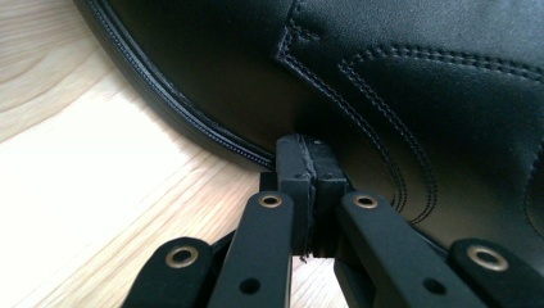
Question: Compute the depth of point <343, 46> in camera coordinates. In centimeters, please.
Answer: 8.0 centimetres.

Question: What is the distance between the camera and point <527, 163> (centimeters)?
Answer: 8.1 centimetres.

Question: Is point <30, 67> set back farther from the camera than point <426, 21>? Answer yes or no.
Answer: Yes.

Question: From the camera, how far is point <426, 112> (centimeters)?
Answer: 8.1 centimetres.

